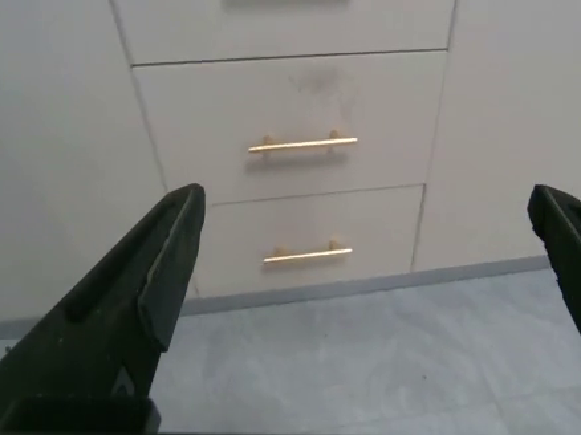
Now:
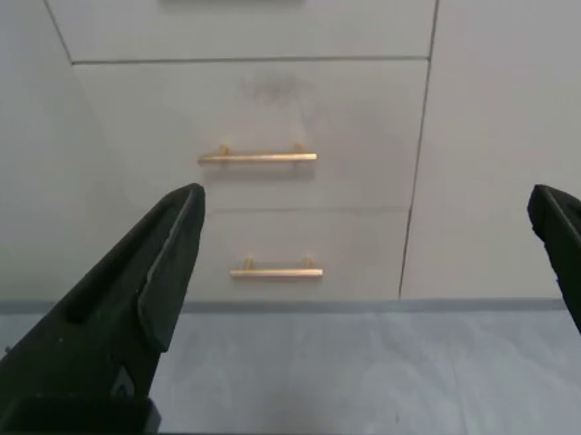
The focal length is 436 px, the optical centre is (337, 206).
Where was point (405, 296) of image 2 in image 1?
[418, 268]
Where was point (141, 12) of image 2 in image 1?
[207, 16]
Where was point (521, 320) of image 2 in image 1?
[513, 281]
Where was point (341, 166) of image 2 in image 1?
[369, 149]
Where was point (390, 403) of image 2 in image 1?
[416, 366]
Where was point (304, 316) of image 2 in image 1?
[324, 300]
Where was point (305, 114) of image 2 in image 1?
[342, 103]
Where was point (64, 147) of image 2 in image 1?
[114, 149]
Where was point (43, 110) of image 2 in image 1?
[99, 113]
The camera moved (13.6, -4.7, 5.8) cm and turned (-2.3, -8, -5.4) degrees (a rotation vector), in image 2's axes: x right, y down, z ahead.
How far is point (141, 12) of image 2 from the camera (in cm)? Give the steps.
In image 1: (207, 16)
Lens distortion: small
With the camera's turn undone = (207, 16) rotated by (2.3, 8, 5.4) degrees = (288, -8)
Disparity in x = 288 - 141 = 147 px
Pixels from centre = 288 - 337 = -49 px
Depth = (focal length · move right - pixels from centre · move ahead) / disparity = (436 · 13.6 - (-49) · 5.8) / 147 = (5929.6 - (-284.2)) / 147 = 6213.8 / 147 = 42.3 cm
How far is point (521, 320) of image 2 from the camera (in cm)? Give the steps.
In image 1: (513, 281)
Lens distortion: small
With the camera's turn undone = (513, 281) rotated by (2.3, 8, 5.4) degrees = (579, 288)
Disparity in x = 579 - 521 = 58 px
Pixels from centre = 579 - 337 = 242 px
Depth = (focal length · move right - pixels from centre · move ahead) / disparity = (436 · 13.6 - 242 · 5.8) / 58 = (5929.6 - 1403.6) / 58 = 4526 / 58 = 78.0 cm
